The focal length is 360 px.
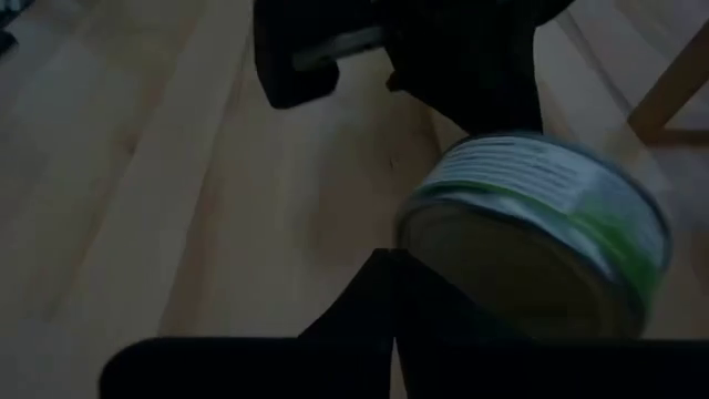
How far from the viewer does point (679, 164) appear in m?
0.22

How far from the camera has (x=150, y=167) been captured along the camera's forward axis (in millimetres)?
208

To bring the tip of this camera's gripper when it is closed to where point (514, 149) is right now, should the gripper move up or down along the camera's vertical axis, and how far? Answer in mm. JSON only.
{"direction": "up", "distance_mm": 35}

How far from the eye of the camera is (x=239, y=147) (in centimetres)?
22.0

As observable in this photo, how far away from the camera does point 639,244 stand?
0.10m

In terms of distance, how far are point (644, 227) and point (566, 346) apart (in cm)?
8.7

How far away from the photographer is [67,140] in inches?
8.65

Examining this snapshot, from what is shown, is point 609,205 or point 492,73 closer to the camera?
point 609,205

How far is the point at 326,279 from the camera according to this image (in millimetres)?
169

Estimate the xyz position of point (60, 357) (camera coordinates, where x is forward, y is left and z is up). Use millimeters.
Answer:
(145, 121, -63)

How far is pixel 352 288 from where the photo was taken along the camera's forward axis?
0.08 m

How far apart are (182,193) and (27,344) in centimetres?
9.0

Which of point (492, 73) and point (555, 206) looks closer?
point (555, 206)

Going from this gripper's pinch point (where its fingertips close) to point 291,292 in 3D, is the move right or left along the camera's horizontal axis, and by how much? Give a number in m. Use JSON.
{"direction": "left", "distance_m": 0.041}

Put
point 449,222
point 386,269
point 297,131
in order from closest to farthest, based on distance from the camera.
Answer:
point 386,269
point 449,222
point 297,131

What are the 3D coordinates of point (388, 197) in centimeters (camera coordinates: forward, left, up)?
(20.0, -1.7, 0.2)

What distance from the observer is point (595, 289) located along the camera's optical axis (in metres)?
0.09

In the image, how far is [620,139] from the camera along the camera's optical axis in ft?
0.77

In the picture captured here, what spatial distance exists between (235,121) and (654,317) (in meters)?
0.25

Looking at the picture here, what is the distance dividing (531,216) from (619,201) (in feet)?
0.09

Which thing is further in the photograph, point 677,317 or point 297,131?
point 297,131

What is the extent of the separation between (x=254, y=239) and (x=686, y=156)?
271mm

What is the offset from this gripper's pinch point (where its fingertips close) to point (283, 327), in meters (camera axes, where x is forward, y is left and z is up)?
(0.046, 0.043, -0.036)

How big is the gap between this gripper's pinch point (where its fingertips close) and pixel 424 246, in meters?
0.02

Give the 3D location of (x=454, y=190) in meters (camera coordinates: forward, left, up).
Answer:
(0.107, -0.029, 0.004)

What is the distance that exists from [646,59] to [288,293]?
13.35 inches

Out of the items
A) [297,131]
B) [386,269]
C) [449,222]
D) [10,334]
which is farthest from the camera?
[297,131]
